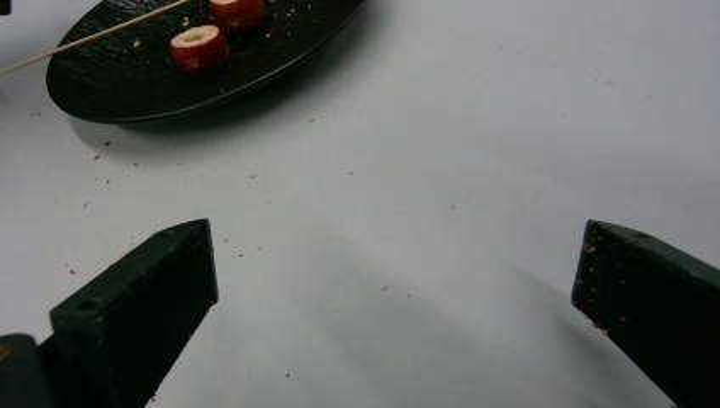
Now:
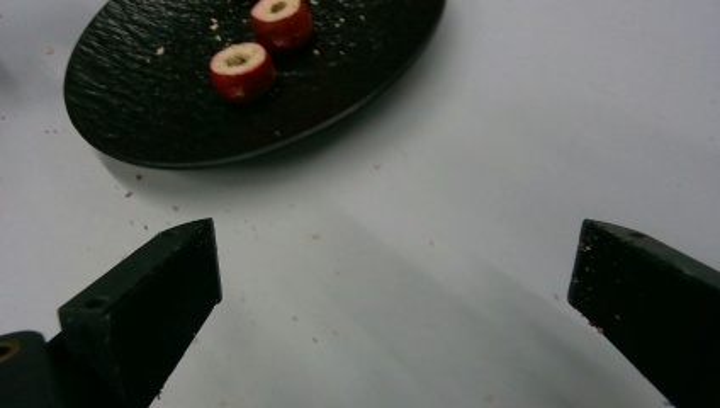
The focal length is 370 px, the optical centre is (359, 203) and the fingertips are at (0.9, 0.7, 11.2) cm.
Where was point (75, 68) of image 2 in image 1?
[59, 57]
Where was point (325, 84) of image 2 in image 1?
[271, 57]
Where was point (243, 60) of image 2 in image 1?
[199, 37]
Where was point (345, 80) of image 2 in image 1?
[288, 50]
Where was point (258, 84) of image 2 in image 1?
[212, 56]
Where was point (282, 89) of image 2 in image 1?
[236, 64]
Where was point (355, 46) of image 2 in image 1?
[301, 27]
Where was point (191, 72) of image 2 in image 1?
[161, 58]
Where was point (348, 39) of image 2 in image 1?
[296, 24]
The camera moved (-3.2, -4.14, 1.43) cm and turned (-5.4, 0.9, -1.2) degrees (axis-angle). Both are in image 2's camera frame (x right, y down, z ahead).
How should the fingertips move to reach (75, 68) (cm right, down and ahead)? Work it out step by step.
Same point in image 1: (59, 57)
Lens distortion: small
With the camera's turn undone = (59, 57) rotated by (5.4, -0.9, 1.2) degrees = (39, 6)
Shift in y = 6 - 68 = -62 px
Pixels from centre = 6 - 203 = -197 px
Depth = (focal length · move down - pixels from centre · move ahead) / shift = (370 · (-4.14) - (-197) · 1.43) / (-62) = (-1531.8 - (-281.71)) / (-62) = -1250.09 / (-62) = 20.2 cm
Right of the camera ≈ -15.7 cm
Down from the camera ≈ -7.4 cm
From the fingertips = (right, down, depth) - fingertips = (-15.7, -7.4, 20.2) - (0.9, 0.7, 11.2) = (-16.6, -8.1, 9.0) cm
Between the fingers? no
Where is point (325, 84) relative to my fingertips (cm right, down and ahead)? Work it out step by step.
Same point in image 1: (271, 57)
Lens distortion: small
With the camera's turn undone = (271, 57) rotated by (5.4, -0.9, 1.2) degrees = (264, 12)
Shift in y = 12 - 84 = -72 px
Pixels from centre = 12 - 203 = -191 px
Depth = (focal length · move down - pixels from centre · move ahead) / shift = (370 · (-4.14) - (-191) · 1.43) / (-72) = (-1531.8 - (-273.13)) / (-72) = -1258.67 / (-72) = 17.5 cm
Right of the camera = (x - centre x) · depth / focal length = (325 - 359) · 17.5 / 370 = -1.6 cm
Down from the camera = (y - centre y) · depth / focal length = (84 - 203) · 17.5 / 370 = -5.6 cm
From the fingertips = (right, down, depth) - fingertips = (-1.6, -5.6, 17.5) - (0.9, 0.7, 11.2) = (-2.5, -6.3, 6.3) cm
Between the fingers? no
